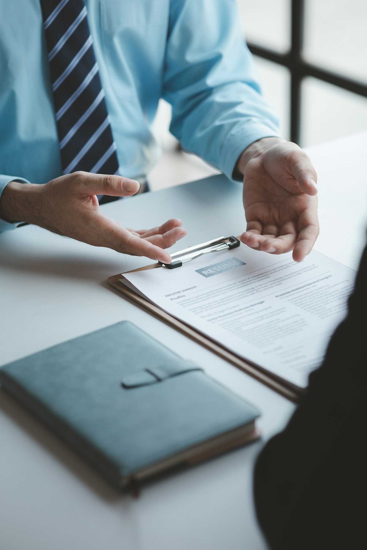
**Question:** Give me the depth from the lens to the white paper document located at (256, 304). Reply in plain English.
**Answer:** 0.948m, roughly.

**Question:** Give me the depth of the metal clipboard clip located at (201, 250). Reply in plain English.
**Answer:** 1.056m, roughly.

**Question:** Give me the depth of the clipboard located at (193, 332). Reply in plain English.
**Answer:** 0.915m, roughly.

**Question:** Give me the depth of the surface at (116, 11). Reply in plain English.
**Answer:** 1.336m, roughly.

